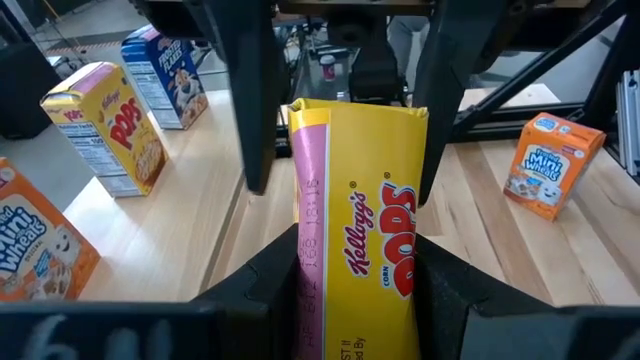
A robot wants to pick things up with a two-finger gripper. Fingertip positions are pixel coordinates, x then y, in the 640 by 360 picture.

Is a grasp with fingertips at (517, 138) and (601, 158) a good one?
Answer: Yes

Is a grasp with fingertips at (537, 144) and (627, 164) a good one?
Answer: No

